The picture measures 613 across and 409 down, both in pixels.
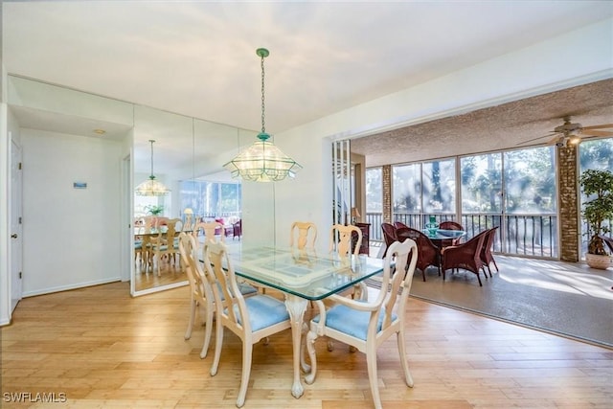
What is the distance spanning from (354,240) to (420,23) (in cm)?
397

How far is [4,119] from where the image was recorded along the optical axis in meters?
2.60

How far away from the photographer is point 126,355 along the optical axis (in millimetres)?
2045

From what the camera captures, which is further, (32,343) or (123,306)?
(123,306)

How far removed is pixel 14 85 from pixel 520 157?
28.5ft

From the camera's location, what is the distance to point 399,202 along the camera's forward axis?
8.00 m

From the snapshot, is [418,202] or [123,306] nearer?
[123,306]

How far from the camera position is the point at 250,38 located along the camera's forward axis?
2.09m

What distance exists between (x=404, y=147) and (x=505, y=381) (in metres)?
4.99

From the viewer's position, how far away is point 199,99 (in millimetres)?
3289

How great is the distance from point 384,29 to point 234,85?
5.70ft

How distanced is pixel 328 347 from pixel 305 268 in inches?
27.7

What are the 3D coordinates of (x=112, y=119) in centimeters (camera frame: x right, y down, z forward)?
(-258, -114, 331)

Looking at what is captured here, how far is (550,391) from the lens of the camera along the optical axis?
163cm

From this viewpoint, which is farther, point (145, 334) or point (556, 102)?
point (556, 102)

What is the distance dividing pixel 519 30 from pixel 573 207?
5018mm

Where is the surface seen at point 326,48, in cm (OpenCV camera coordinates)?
(18, -141, 224)

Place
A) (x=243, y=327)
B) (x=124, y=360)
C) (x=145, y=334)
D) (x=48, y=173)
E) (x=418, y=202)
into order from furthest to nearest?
(x=418, y=202)
(x=48, y=173)
(x=145, y=334)
(x=124, y=360)
(x=243, y=327)

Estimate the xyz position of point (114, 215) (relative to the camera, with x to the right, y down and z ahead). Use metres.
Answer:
(-3.22, 0.18, 4.17)

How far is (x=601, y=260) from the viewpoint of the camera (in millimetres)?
4484

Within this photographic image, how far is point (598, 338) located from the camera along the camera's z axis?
221cm

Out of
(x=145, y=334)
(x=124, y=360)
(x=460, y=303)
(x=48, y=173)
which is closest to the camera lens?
(x=124, y=360)

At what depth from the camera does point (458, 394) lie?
161 cm
